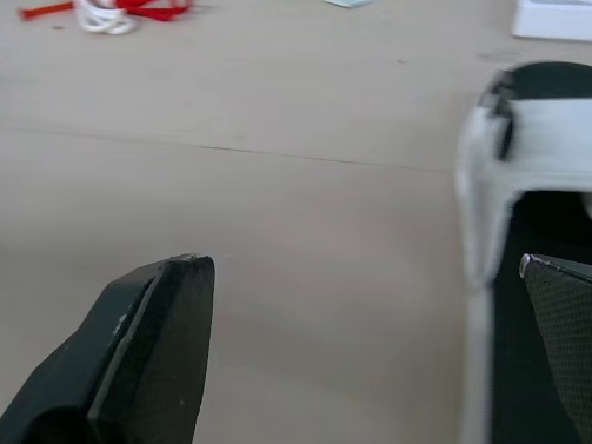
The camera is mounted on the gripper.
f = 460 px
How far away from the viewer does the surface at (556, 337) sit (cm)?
8 cm
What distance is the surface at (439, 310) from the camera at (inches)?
6 in
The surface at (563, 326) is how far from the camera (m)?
0.08 m
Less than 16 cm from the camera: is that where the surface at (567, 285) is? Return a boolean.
true
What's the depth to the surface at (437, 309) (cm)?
15 cm
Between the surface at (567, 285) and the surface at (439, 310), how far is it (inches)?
3 in
